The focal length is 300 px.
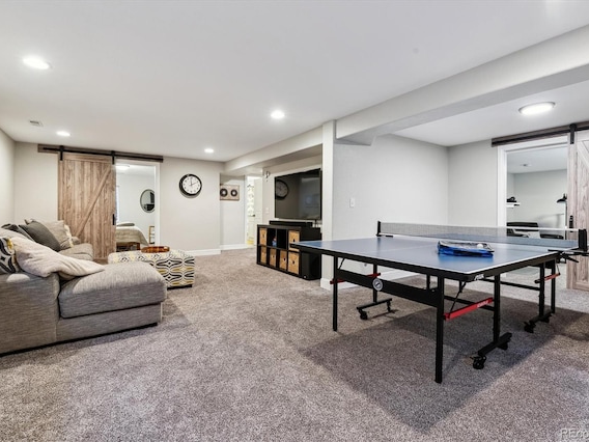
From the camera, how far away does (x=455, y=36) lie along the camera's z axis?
6.84ft

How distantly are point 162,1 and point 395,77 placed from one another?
1936 millimetres

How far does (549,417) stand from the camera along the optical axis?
58.8 inches

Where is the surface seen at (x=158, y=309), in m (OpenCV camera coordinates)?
(-1.19, 0.78, 2.65)

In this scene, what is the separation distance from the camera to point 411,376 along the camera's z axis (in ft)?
6.15

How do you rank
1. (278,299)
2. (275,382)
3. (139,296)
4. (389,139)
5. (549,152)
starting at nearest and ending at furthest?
(275,382)
(139,296)
(278,299)
(389,139)
(549,152)

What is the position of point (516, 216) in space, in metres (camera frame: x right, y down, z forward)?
(6.61, -0.14, 8.94)

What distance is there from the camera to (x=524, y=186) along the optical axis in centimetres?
872

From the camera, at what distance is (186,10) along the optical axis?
1.84m

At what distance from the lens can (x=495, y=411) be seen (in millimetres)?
1542

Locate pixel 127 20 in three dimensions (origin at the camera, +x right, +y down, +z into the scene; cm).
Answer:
(-107, -128, 193)

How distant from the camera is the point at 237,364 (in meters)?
2.01

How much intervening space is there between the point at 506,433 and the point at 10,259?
3.17 m

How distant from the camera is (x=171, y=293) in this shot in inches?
147

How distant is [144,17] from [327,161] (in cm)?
261

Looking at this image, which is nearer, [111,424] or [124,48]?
[111,424]

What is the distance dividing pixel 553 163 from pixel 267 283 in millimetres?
7360

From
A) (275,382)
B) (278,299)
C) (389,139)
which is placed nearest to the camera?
(275,382)

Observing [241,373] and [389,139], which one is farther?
[389,139]

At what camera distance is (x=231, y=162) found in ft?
23.1

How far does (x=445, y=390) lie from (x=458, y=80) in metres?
2.44

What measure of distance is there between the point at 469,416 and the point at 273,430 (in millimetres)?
974

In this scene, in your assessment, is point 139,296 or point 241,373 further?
point 139,296
